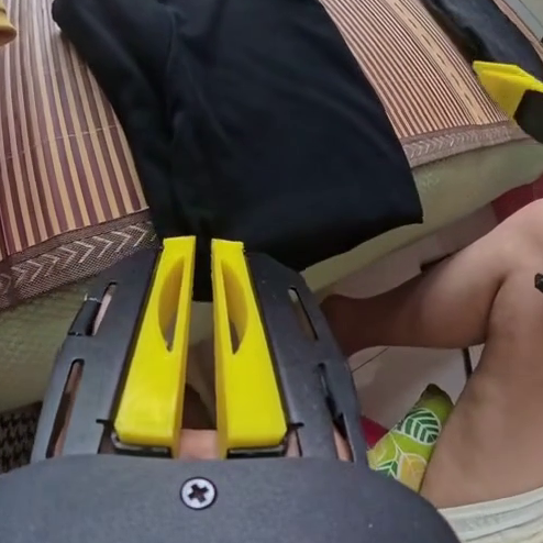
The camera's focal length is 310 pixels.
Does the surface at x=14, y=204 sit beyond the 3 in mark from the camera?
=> yes
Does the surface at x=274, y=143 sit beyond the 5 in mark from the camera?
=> yes
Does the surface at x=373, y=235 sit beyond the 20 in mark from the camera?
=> no
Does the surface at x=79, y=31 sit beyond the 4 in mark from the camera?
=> yes
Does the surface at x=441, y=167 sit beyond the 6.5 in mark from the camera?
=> yes
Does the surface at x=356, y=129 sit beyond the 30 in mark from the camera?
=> no
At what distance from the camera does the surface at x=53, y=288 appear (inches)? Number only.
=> 8.1
